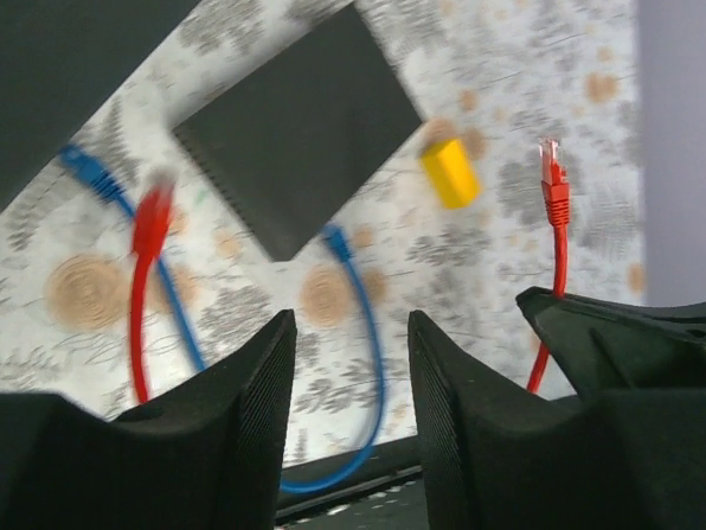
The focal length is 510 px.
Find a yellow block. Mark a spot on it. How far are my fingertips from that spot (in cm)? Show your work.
Where the fingertips would meet: pixel (354, 315), depth ≈ 14.9 cm
Yellow block: pixel (448, 165), depth ≈ 39.7 cm
Ahead = object depth − fingertip depth = 39.7 − 14.9 = 24.8 cm
Right of the fingertips ≈ 7.0 cm
Down from the fingertips ≈ -8.5 cm
Distance = √(ahead² + right² + down²) = √(24.8² + 7.0² + (-8.5)²) = 27.1 cm
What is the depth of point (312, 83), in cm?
32.1
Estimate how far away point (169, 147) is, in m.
0.290
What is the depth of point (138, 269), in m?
0.267
